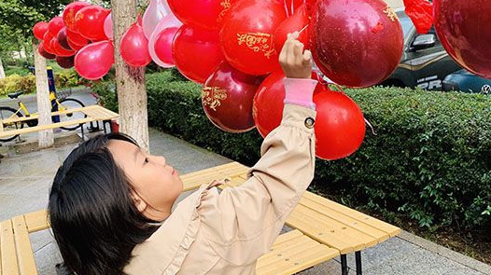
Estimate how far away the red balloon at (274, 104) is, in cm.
187.1
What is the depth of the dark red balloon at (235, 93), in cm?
220.9
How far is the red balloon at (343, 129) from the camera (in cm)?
178.3
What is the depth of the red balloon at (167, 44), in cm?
315.0
